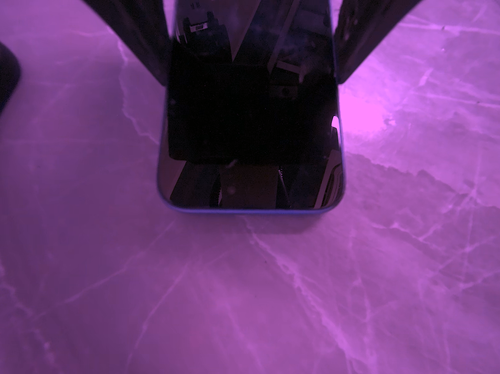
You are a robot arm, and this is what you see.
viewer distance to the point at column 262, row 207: 80 millimeters
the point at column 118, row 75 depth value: 100 millimeters
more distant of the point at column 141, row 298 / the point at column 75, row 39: the point at column 75, row 39
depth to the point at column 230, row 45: 89 millimeters
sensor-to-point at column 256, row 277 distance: 81 millimeters
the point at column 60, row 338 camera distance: 79 millimeters
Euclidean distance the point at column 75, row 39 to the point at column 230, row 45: 78 millimeters
